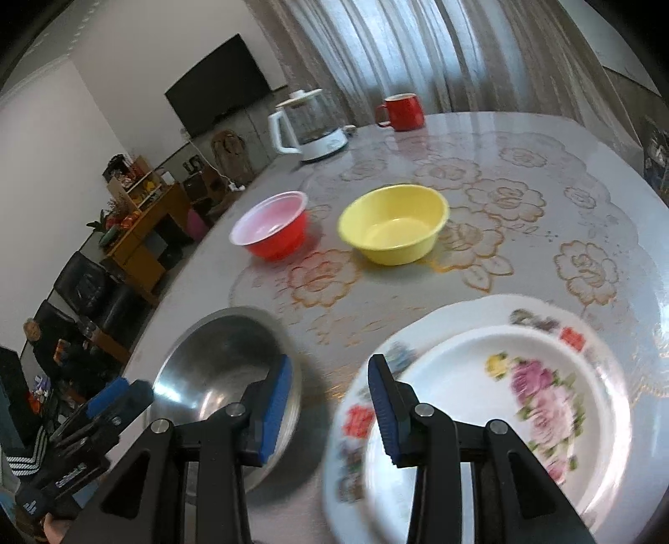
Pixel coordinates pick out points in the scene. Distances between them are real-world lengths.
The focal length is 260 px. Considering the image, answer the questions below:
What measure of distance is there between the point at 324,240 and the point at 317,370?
0.180 meters

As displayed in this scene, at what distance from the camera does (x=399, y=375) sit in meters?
0.150

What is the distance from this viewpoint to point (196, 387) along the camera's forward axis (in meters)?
0.231

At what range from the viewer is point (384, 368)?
0.334ft

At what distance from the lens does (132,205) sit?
213.2cm

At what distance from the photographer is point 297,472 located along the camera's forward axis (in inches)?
6.30

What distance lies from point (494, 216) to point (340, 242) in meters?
0.196

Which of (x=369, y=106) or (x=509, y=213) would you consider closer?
(x=509, y=213)

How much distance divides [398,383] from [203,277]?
39.8 centimetres

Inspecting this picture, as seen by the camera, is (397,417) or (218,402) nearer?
(397,417)

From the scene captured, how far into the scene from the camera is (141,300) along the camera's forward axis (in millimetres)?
2128

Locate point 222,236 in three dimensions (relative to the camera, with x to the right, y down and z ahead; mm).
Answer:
(-216, -112, 483)

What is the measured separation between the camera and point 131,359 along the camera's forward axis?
348 mm

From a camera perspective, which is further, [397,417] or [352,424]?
[352,424]

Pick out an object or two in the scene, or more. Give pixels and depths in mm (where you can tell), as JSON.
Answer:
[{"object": "yellow bowl", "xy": [393, 230], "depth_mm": 291}, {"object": "large plate", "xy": [531, 318], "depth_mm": 130}, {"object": "steel bowl", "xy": [222, 368], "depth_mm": 240}, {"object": "red bowl", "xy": [272, 230]}, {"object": "small plate", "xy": [523, 402], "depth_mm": 116}]

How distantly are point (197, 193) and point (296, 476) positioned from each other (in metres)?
2.798

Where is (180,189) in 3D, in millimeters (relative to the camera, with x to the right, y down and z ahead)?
(-1690, -1158, 2394)

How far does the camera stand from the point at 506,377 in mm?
131
